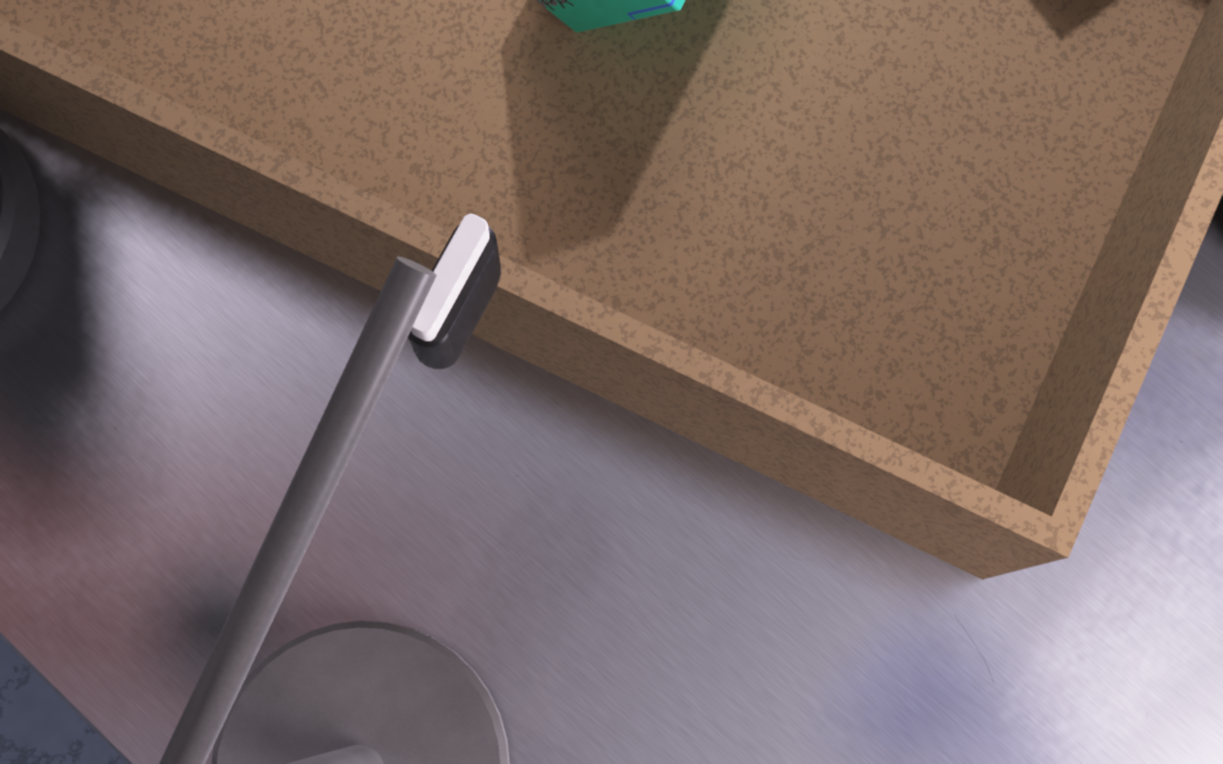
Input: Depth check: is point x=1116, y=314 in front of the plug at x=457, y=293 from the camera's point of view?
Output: No.
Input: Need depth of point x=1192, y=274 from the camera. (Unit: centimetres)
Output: Approximately 65.1 cm.
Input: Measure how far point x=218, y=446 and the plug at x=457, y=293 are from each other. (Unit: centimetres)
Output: Approximately 35.2 cm.
